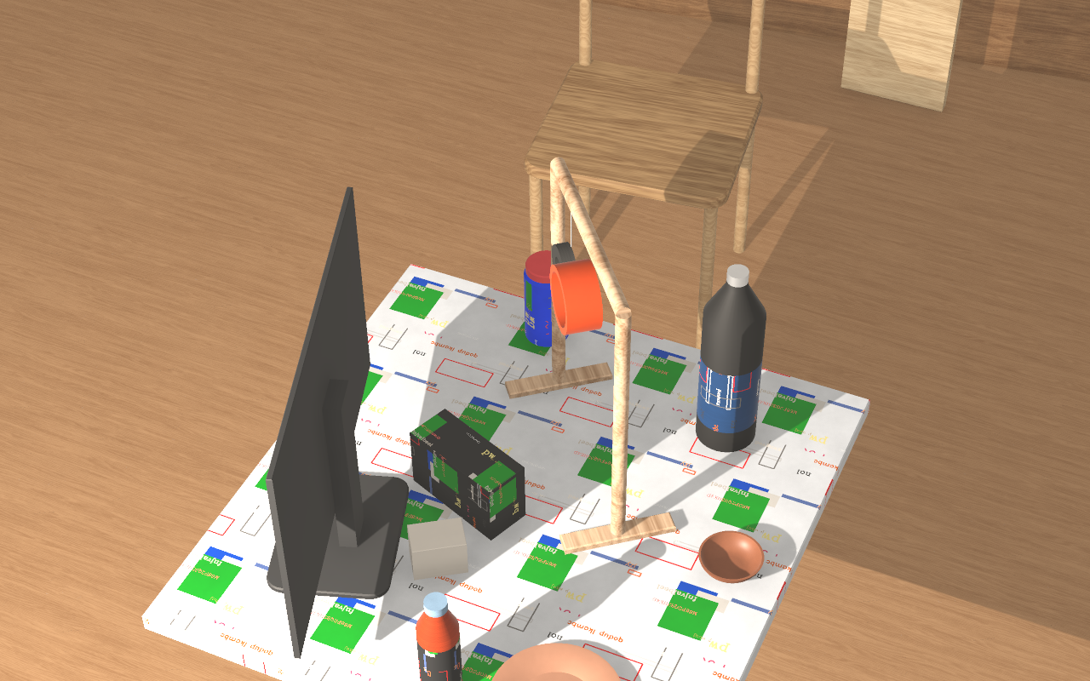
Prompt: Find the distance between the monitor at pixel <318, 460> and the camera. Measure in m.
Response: 2.46 m

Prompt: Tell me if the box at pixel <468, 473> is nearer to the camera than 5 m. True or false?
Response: true

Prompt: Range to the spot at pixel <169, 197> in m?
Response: 4.67 m

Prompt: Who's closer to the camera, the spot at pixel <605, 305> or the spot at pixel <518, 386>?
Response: the spot at pixel <518, 386>

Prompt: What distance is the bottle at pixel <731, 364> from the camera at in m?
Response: 2.65 m

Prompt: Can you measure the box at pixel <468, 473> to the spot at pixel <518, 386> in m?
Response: 0.28 m

